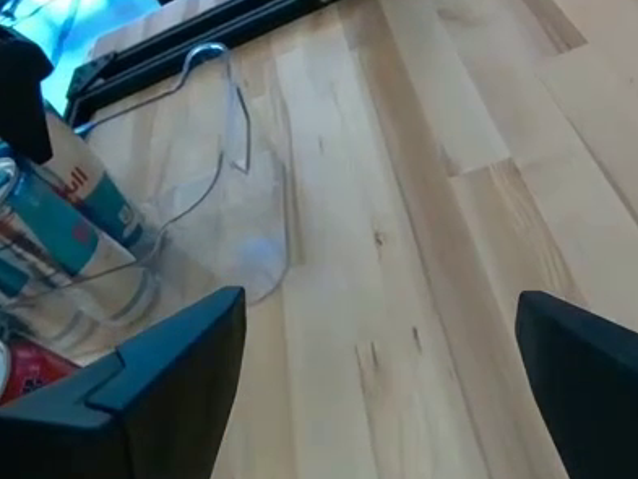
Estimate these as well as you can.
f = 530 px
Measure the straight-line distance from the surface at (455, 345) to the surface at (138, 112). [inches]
17.5 in
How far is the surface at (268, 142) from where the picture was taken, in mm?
461 mm
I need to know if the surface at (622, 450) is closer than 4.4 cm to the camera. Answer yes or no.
No
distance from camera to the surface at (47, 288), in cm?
35.3 cm
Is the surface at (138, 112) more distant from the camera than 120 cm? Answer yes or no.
No
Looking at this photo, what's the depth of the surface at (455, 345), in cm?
29.5 cm
